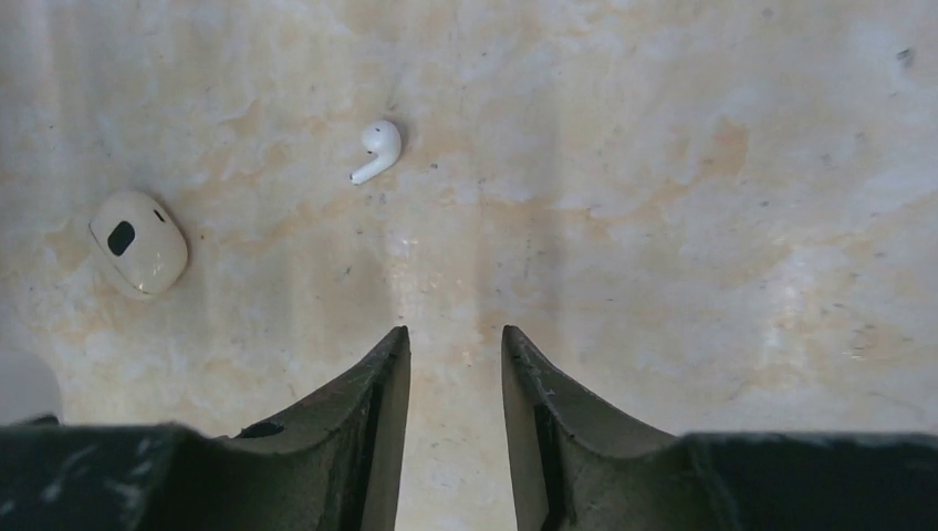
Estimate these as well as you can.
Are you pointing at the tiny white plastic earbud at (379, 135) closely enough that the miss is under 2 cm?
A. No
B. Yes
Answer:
A
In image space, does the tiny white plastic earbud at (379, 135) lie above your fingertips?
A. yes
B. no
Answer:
A
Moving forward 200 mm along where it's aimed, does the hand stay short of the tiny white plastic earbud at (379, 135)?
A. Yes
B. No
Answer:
B
